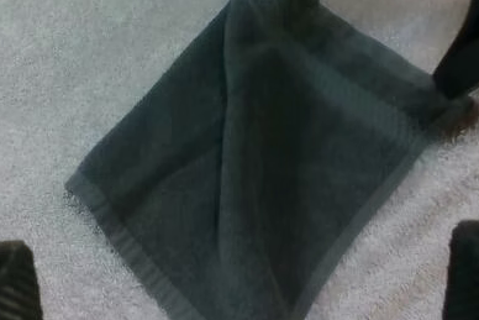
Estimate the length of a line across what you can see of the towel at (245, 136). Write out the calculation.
Real span ≈ 17.1 cm
Edge pixels: (169, 70), (356, 233)
Span in the image = √((356 − 169)² + (233 − 70)²) = 248 px
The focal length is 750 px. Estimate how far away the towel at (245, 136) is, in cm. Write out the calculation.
Depth = focal length × real span / span in the image = 750 × 17.1 / 248 = 51.7 cm
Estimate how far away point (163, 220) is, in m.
0.463
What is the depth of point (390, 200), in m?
0.467
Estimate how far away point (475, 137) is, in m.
0.496
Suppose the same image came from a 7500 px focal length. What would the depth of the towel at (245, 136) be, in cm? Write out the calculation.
Depth = focal length × real span / span in the image = 7500 × 17.1 / 248 = 517.1 cm
